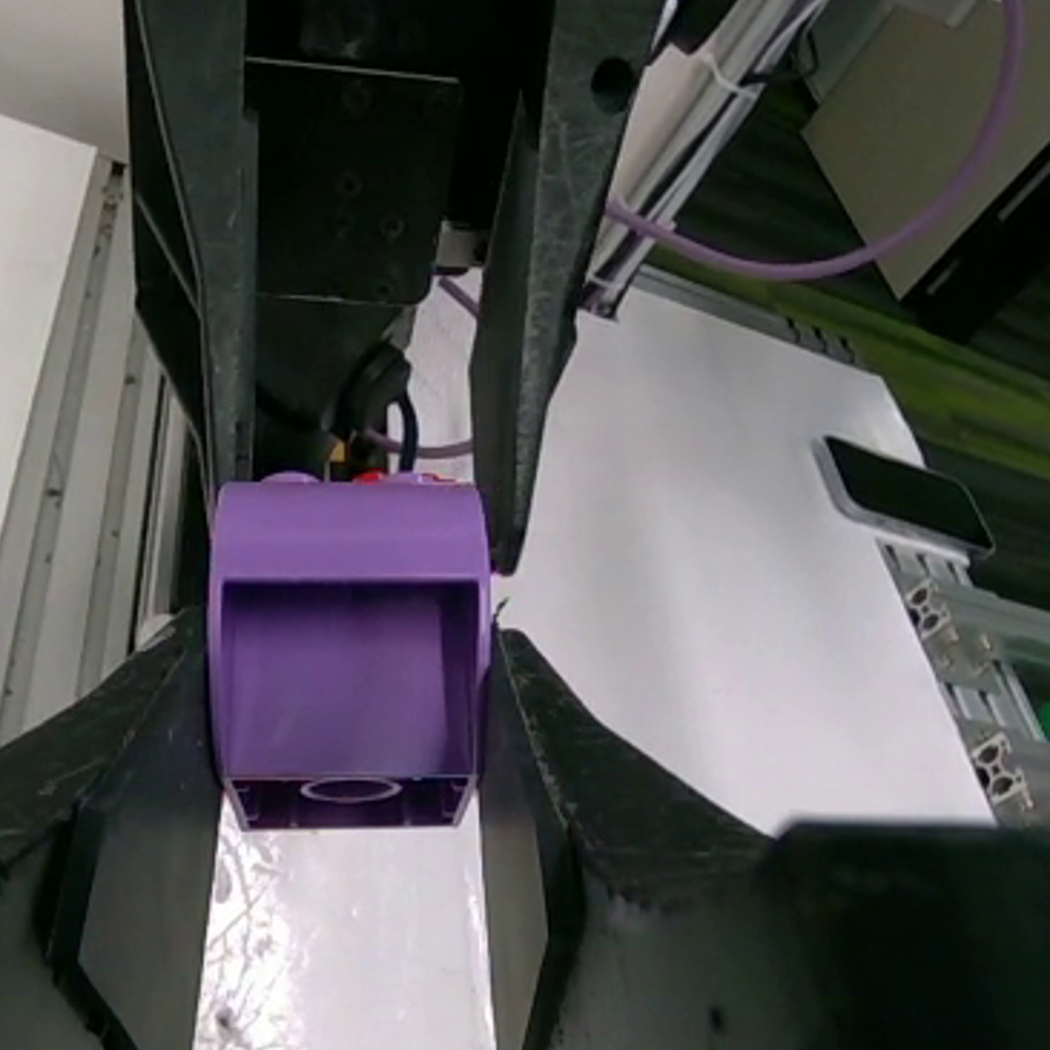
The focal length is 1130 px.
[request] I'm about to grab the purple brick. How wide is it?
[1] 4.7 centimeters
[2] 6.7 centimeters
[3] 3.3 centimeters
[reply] 3
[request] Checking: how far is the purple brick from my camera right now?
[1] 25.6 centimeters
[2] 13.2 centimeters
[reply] 2
